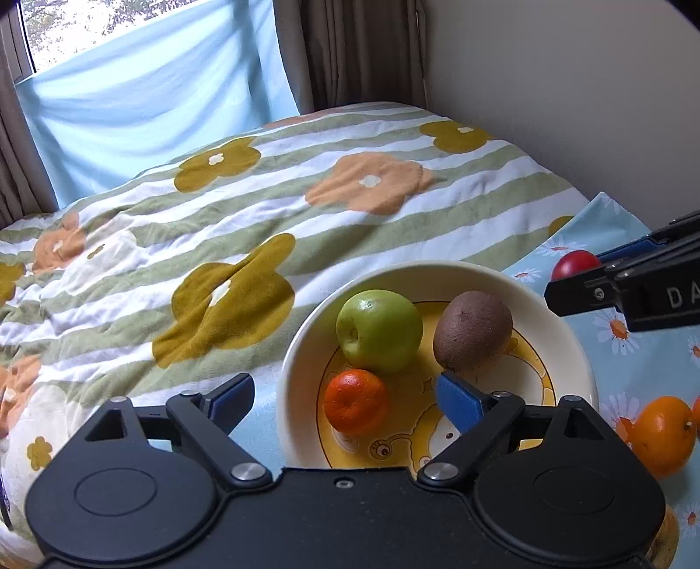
1. Suppose a toss meant for the orange at 355,400 hit the kiwi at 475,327 instead. Did it go wide to the right or left of the target, as seen by the camera?
1) left
2) right
2) right
2. If the image is split into two equal columns numbered 0 and 1 from the right, which holds the kiwi, column 0 or column 1?
1) column 1
2) column 0
2) column 0
3. If the red fruit at 577,261 and the orange at 355,400 traded places, would the orange at 355,400 end up to the left or right of the red fruit at 577,261?
1) right
2) left
1) right
4. Filling the blank in 'the green apple is to the ___ of the red fruit at 577,261', which word makes it false, right or left?
1) right
2) left
1) right
